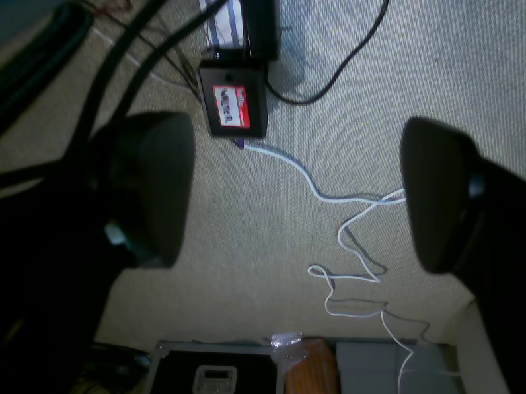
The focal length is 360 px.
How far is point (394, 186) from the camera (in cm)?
65.6
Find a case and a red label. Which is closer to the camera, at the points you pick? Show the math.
Case: pixel (213, 375), depth ≈ 111.0 cm
Red label: pixel (231, 104), depth ≈ 51.2 cm
Comparison: 51.2 < 111.0
Answer: red label
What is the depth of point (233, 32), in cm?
48.5
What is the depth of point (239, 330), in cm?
107.3
